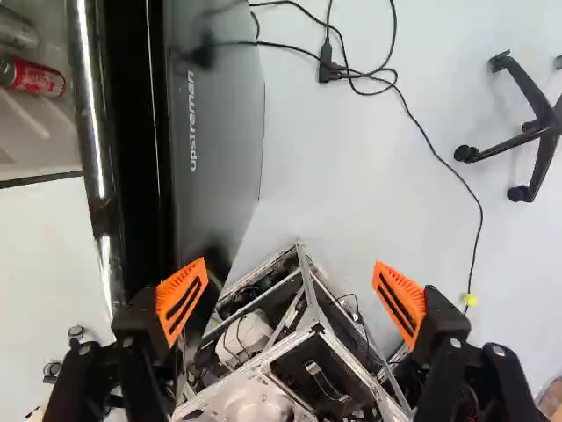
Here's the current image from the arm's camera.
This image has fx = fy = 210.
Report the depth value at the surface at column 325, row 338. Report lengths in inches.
18.4 in.
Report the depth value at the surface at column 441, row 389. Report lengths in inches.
3.3 in.
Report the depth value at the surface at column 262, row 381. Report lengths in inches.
19.0 in.
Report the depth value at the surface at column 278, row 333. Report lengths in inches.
20.2 in.
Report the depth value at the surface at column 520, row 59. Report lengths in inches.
32.4 in.
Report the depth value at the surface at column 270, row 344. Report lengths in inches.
19.5 in.
